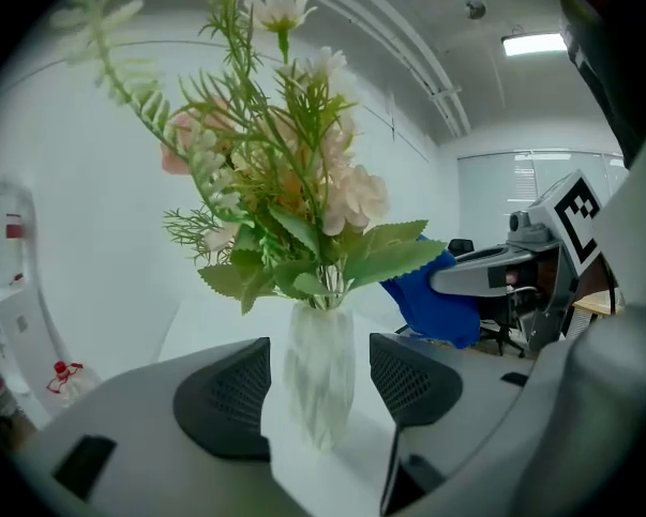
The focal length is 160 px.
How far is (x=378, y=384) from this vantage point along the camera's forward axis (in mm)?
73

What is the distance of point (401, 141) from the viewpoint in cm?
132.3

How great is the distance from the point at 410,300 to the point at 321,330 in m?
0.131

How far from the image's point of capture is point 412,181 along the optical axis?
1438 mm

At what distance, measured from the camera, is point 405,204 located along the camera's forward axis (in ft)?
4.503

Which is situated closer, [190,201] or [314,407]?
[314,407]

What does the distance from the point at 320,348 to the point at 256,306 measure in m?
0.672

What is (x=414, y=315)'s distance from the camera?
16.9 centimetres

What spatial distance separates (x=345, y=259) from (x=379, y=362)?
58 mm

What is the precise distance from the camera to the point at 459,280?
0.135 meters

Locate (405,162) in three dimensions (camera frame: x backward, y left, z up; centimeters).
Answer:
(-136.2, -80.8, 94.1)

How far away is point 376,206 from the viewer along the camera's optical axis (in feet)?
0.363

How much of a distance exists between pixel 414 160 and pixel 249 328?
2.010m

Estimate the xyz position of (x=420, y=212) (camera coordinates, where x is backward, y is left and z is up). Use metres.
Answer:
(-1.535, -1.023, 0.486)

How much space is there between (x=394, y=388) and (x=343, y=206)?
0.297ft

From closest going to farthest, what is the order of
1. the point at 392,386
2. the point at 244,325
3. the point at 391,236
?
the point at 392,386 → the point at 391,236 → the point at 244,325

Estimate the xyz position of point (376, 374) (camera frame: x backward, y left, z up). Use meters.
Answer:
(-0.077, -0.031, -0.065)

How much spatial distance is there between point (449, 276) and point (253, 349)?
0.181m

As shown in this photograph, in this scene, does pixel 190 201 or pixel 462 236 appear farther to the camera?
pixel 462 236

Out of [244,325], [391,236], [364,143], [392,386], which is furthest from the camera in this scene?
[364,143]

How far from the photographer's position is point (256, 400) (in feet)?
0.216

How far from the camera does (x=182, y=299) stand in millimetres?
546

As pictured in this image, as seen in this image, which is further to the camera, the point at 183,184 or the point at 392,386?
the point at 183,184
